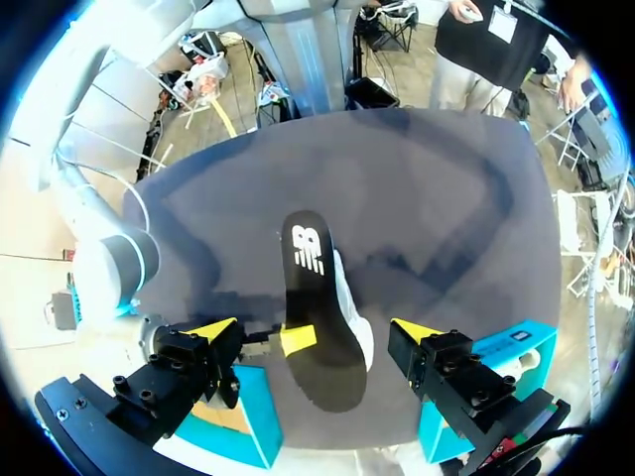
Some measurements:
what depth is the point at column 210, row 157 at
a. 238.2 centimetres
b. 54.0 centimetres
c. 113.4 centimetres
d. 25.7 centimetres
b.
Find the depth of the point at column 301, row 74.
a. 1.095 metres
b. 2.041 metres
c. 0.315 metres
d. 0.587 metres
d.
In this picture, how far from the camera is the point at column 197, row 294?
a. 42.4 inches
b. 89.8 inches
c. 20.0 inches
c.
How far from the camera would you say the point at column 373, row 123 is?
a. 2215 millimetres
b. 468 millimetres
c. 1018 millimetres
b.
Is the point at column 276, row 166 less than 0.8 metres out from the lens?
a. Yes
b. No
a.
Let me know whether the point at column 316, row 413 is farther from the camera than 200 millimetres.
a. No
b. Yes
b.
